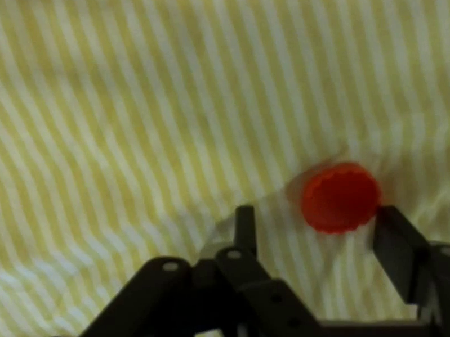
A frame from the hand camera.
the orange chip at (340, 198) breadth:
3.1 centimeters
